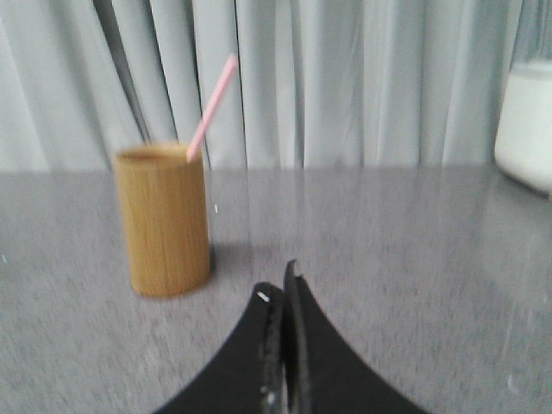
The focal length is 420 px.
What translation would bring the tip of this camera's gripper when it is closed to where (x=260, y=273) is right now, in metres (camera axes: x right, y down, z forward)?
(-0.016, 0.049, 0.330)

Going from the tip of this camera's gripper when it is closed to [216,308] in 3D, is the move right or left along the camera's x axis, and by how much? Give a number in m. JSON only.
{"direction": "left", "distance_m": 0.055}

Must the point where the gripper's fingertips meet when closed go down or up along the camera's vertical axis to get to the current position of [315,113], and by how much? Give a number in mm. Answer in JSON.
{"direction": "up", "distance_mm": 184}

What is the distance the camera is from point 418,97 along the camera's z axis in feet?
2.468

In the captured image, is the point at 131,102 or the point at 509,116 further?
the point at 131,102

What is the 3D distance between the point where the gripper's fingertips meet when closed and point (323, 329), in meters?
0.032

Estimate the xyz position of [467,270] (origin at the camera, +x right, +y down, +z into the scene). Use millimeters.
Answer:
(200, 76, 441)

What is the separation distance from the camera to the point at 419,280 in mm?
424

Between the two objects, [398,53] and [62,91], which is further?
[62,91]

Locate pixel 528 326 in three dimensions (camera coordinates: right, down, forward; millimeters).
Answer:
(210, 107, 353)

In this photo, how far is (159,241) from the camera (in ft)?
1.272

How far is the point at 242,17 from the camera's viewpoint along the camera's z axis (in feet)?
2.330

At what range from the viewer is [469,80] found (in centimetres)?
73.3

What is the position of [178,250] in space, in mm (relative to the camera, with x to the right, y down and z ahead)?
(-89, 50, 396)

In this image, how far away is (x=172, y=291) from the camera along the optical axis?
16.02 inches

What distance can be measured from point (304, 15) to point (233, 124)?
22.3 centimetres

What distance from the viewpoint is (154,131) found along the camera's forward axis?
0.787 m

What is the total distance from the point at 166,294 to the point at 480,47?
643 millimetres

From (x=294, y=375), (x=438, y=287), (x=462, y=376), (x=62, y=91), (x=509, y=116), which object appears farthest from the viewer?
(x=62, y=91)

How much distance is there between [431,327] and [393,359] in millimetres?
54

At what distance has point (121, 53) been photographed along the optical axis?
741 millimetres

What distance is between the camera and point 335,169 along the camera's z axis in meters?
0.789

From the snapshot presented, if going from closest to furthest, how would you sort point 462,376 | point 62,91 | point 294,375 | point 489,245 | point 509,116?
point 294,375 < point 462,376 < point 489,245 < point 509,116 < point 62,91

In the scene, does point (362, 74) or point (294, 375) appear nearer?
point (294, 375)

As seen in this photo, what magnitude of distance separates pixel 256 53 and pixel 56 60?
34.9 centimetres

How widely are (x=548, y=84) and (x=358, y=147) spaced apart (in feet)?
1.031

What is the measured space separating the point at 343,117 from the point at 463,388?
55.9cm
